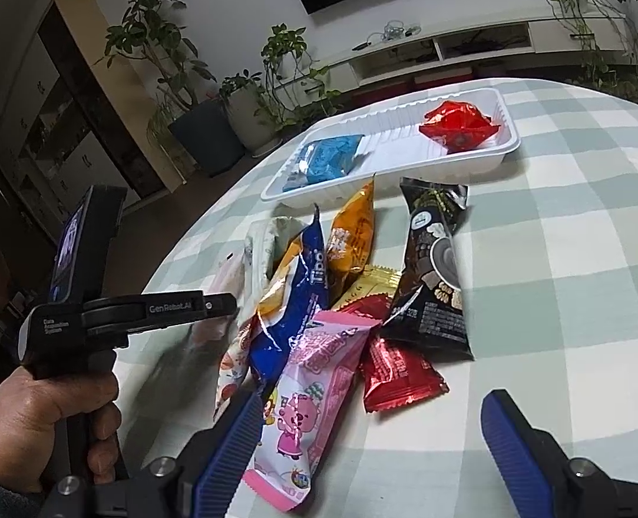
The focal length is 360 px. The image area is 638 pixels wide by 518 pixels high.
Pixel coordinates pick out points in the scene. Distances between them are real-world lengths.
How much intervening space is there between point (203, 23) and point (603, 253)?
8.934ft

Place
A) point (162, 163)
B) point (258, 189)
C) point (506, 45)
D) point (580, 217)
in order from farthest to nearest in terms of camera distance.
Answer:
point (162, 163) → point (506, 45) → point (258, 189) → point (580, 217)

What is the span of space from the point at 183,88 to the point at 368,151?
2507 mm

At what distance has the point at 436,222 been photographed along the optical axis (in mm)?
217

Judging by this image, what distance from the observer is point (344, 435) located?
17.4 cm

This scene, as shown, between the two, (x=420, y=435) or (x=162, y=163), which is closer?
(x=420, y=435)

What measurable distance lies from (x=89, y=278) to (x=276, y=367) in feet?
0.441

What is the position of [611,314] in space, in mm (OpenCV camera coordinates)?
(153, 25, 144)

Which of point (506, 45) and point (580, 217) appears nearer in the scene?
point (580, 217)

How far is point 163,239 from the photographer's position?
7.136 ft

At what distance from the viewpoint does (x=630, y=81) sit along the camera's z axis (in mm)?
1120

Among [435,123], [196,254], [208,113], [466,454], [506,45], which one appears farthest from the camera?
[208,113]

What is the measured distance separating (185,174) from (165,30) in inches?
51.61

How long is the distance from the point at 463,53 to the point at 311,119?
0.990m

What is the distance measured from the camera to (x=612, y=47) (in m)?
1.082

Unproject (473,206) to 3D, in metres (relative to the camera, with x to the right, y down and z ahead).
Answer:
(0.119, -0.044, 0.264)

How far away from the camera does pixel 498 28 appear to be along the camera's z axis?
147.1 centimetres

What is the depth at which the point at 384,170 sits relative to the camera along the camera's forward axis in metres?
0.312

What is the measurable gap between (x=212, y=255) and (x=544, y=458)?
38.0 centimetres

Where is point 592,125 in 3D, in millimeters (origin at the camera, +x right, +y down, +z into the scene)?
(274, -151, 278)

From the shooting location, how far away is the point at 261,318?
0.214 metres

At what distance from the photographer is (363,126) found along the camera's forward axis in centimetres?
47.9

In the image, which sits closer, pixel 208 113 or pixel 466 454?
pixel 466 454
